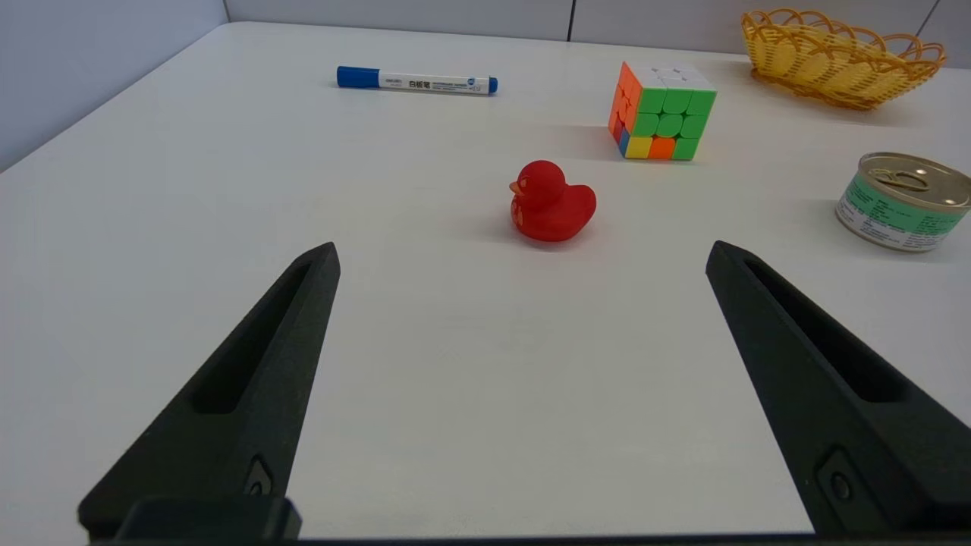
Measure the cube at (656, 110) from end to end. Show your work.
True span ~ 7.4 cm
Endpoints: (610, 109), (710, 113)
Span in the image = sqrt((710 - 610)**2 + (113 - 109)**2) = 100 px
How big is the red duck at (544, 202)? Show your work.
True span ~ 4.7 cm
Endpoints: (514, 182), (581, 227)
Span in the image = sqrt((581 - 514)**2 + (227 - 182)**2) = 81 px
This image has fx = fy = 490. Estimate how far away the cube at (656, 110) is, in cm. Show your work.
Distance from the camera = focal length * true span / span in the image = 490 * 7.4 / 100 = 36.3 cm
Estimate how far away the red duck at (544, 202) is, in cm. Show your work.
Distance from the camera = focal length * true span / span in the image = 490 * 4.7 / 81 = 28.4 cm
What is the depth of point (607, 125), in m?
0.416
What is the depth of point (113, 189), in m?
0.305
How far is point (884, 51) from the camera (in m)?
0.484
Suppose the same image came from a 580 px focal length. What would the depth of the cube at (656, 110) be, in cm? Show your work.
Distance from the camera = focal length * true span / span in the image = 580 * 7.4 / 100 = 42.9 cm
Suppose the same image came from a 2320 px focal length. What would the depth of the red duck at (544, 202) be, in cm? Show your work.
Distance from the camera = focal length * true span / span in the image = 2320 * 4.7 / 81 = 134.6 cm
